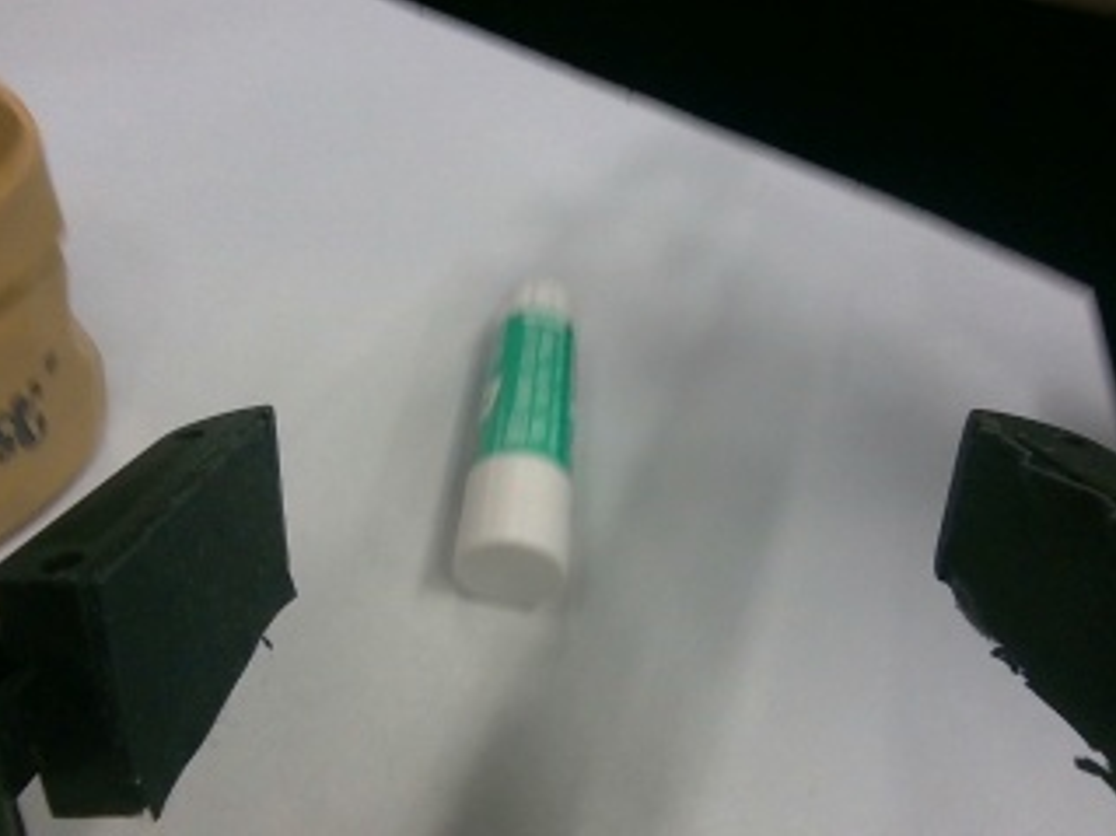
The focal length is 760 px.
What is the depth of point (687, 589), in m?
0.19
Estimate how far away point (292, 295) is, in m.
0.23
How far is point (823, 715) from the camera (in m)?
0.18
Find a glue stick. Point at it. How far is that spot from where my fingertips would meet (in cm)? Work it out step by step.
Where the fingertips would meet: at (606, 467), depth ≈ 11.4 cm
Glue stick: at (519, 480), depth ≈ 17.2 cm
Ahead = object depth - fingertip depth = 17.2 - 11.4 = 5.8 cm
Right of the fingertips ≈ -1.5 cm
Down from the fingertips ≈ 0.7 cm
Distance = sqrt(ahead^2 + right^2 + down^2) = sqrt(5.8^2 + (-1.5)^2 + 0.7^2) = 6.0 cm
